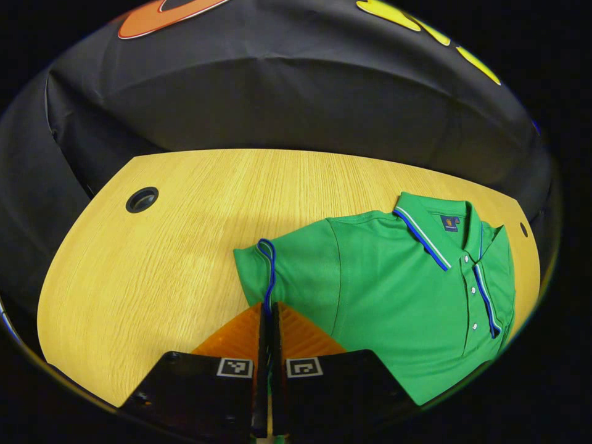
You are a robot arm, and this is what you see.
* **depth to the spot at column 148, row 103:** 201 mm.
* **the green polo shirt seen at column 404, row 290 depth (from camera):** 151 mm.
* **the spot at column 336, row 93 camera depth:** 215 mm.
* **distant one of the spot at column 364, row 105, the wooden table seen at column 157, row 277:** The spot at column 364, row 105.
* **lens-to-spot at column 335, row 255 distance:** 171 mm.
